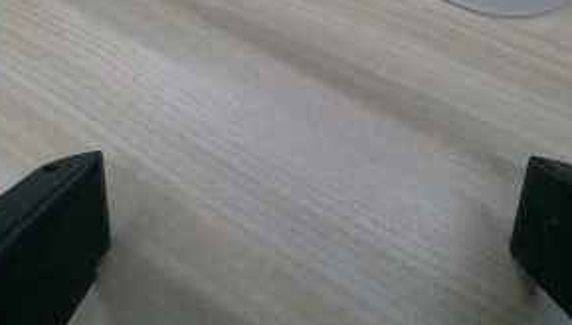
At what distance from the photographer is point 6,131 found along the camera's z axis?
0.351ft

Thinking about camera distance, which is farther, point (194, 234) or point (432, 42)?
point (432, 42)

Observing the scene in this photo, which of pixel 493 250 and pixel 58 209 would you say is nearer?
pixel 58 209

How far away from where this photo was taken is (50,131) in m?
0.11

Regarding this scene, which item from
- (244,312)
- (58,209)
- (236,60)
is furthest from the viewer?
(236,60)

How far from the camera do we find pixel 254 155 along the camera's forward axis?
107 mm

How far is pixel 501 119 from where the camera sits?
114 mm

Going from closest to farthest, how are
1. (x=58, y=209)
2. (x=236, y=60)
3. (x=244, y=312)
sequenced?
(x=58, y=209), (x=244, y=312), (x=236, y=60)

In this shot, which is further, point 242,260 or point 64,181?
point 242,260

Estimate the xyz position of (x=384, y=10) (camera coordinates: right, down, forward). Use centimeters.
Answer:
(3.0, -4.6, 12.8)

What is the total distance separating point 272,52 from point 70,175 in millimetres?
68

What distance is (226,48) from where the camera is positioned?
0.394ft

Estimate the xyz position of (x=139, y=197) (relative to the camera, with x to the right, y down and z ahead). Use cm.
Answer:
(-3.5, 0.8, 10.1)

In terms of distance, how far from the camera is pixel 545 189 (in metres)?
0.08

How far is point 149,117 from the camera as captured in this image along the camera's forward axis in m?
0.11

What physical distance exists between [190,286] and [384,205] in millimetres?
48

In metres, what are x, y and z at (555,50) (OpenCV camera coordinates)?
(0.077, -0.032, 0.124)

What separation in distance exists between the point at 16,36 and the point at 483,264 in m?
0.14

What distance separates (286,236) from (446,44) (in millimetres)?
73

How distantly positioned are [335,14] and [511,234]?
0.246 ft

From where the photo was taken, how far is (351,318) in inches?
3.63

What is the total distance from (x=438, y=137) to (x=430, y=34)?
3.4 centimetres

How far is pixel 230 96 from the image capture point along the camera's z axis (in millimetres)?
114
